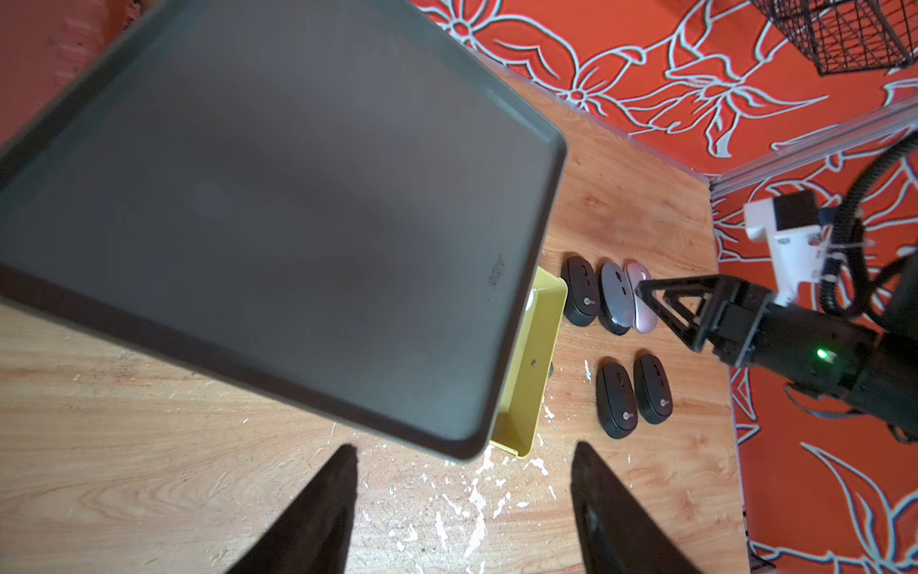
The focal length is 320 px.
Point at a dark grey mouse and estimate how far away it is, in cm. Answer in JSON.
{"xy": [617, 309], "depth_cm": 49.5}
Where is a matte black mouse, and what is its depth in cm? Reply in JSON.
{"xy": [581, 305], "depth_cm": 46.1}
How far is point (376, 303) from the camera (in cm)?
15.2
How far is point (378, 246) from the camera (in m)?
0.158
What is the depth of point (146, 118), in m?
0.123
